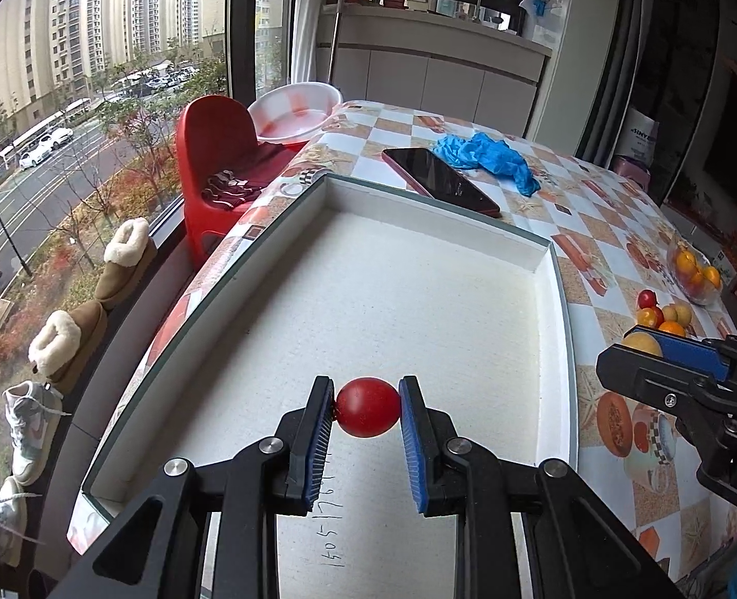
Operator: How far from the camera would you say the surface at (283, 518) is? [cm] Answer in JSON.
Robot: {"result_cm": 11.8}
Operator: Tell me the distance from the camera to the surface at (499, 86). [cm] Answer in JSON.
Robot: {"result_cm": 124.2}
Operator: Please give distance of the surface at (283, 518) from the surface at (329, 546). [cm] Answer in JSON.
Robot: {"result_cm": 2.5}
